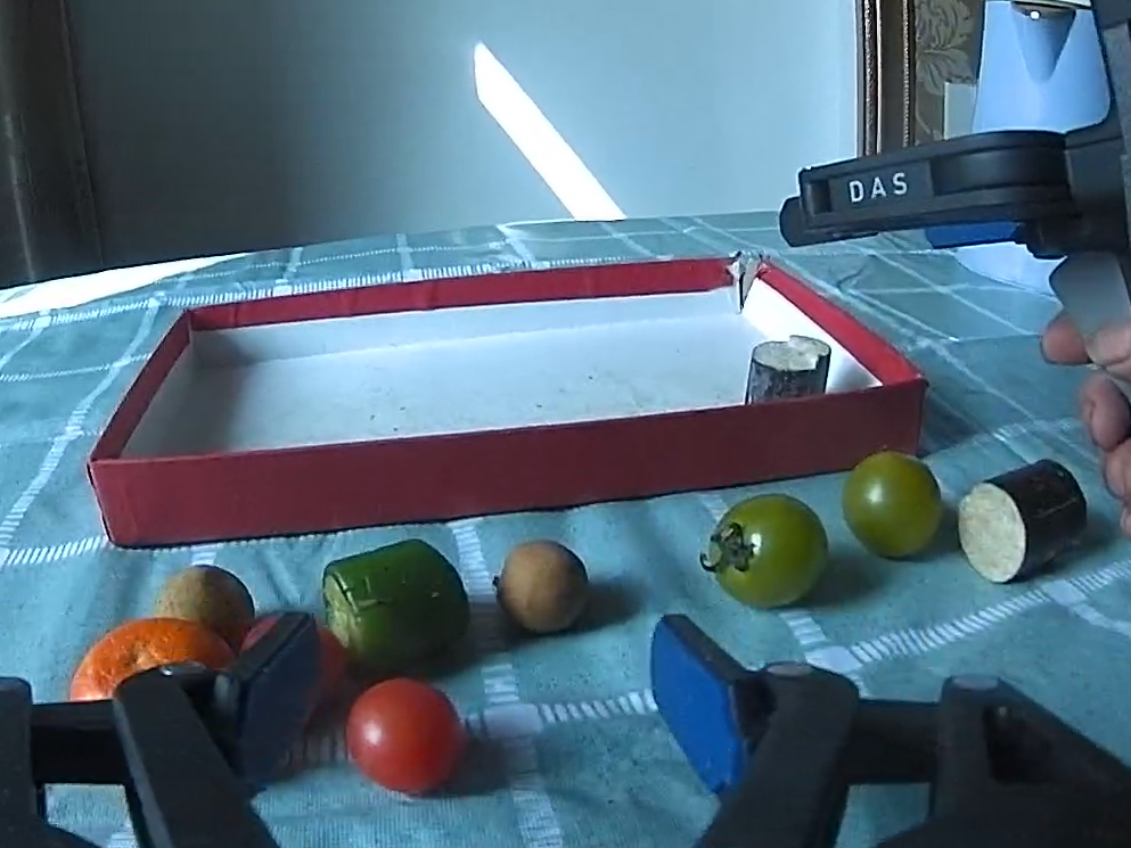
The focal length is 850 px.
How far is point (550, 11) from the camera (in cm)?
111.4
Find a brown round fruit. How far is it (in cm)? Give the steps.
Location: (541, 584)
Edge pixels: (496, 587), (588, 587)
Apparent span = 588 − 496 = 92 px
True span ≈ 2.5 cm
Depth = focal length × true span / apparent span = 850 × 2.5 / 92 = 23.1 cm
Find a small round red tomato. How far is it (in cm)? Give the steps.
Location: (408, 738)
Edge pixels: (351, 708), (458, 762)
Apparent span = √((458 − 351)² + (762 − 708)²) = 120 px
True span ≈ 2.6 cm
Depth = focal length × true span / apparent span = 850 × 2.6 / 120 = 18.4 cm
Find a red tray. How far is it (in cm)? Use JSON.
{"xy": [554, 388], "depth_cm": 38.9}
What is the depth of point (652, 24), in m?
1.10
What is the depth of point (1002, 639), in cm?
20.7
